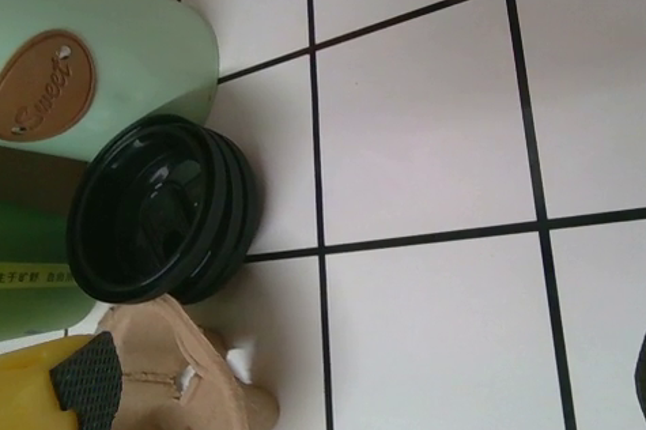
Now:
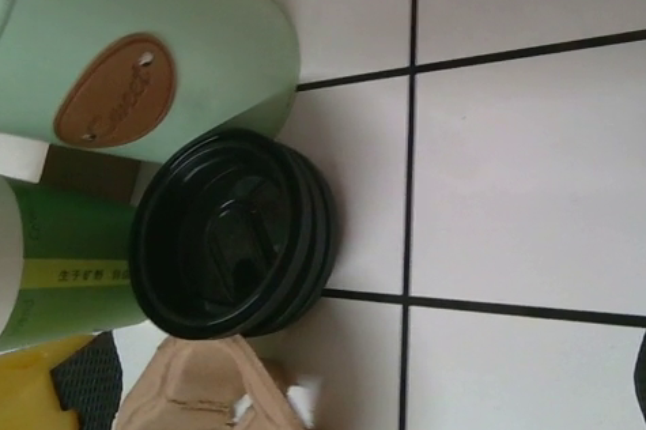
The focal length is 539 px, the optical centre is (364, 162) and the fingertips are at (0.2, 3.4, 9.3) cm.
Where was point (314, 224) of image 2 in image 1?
[230, 188]
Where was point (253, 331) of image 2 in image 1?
[181, 290]
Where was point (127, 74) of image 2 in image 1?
[46, 66]
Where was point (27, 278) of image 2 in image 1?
out of view
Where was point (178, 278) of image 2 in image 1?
[114, 257]
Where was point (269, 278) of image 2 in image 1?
[190, 236]
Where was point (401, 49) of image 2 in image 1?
[302, 33]
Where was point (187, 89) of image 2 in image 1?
[108, 81]
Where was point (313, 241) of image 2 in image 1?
[229, 203]
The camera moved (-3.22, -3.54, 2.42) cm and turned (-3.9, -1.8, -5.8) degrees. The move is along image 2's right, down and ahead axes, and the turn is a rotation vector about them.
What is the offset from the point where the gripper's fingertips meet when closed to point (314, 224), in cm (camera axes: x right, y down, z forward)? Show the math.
Match in image 1: (230, 188)
Lens distortion: small
With the camera's turn undone = (230, 188) rotated by (3.9, 1.8, 5.8) degrees = (248, 139)
Shift in y = 139 - 224 = -85 px
Pixels from centre = 139 - 162 = -23 px
Depth = (focal length · move down - pixels from centre · move ahead) / shift = (539 · (-3.54) - (-23) · 2.42) / (-85) = (-1908.06 - (-55.66)) / (-85) = -1852.4 / (-85) = 21.8 cm
Right of the camera = (x - centre x) · depth / focal length = (314 - 364) · 21.8 / 539 = -2.0 cm
Down from the camera = (y - centre y) · depth / focal length = (224 - 162) · 21.8 / 539 = 2.5 cm
Offset = (right, down, depth) - fingertips = (-2.0, 2.5, 21.8) - (0.2, 3.4, 9.3) = (-2.2, -0.9, 12.5) cm
Would closing now pinch that exact spot? no
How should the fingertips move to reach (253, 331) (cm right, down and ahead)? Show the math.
Match in image 1: (181, 290)
Lens distortion: small
With the camera's turn undone = (181, 290) rotated by (3.9, 1.8, 5.8) degrees = (192, 233)
Shift in y = 233 - 331 = -98 px
Pixels from centre = 233 - 162 = 71 px
Depth = (focal length · move down - pixels from centre · move ahead) / shift = (539 · (-3.54) - 71 · 2.42) / (-98) = (-1908.06 - 171.82) / (-98) = -2079.88 / (-98) = 21.2 cm
Right of the camera = (x - centre x) · depth / focal length = (253 - 364) · 21.2 / 539 = -4.4 cm
Down from the camera = (y - centre y) · depth / focal length = (331 - 162) · 21.2 / 539 = 6.6 cm
Offset = (right, down, depth) - fingertips = (-4.4, 6.6, 21.2) - (0.2, 3.4, 9.3) = (-4.6, 3.2, 11.9) cm
Would closing now pinch that exact spot? no
